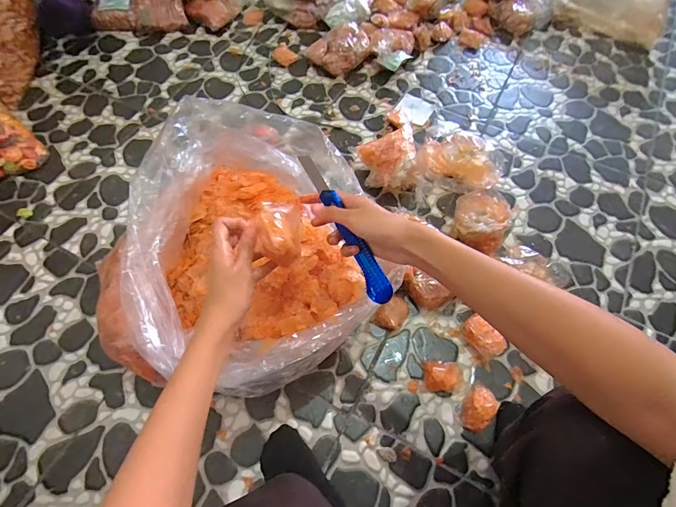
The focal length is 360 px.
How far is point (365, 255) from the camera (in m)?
0.40
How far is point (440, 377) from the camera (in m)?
0.64
